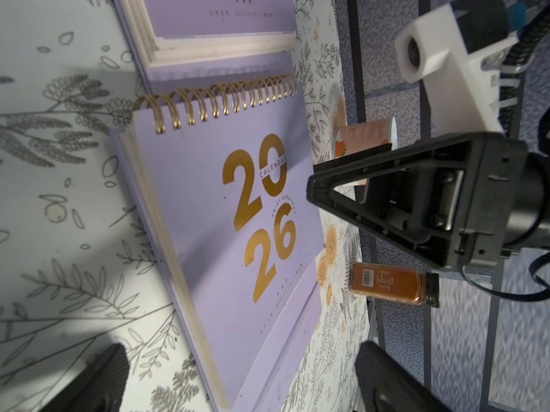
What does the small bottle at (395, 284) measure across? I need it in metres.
Around 0.044 metres, I'd say.
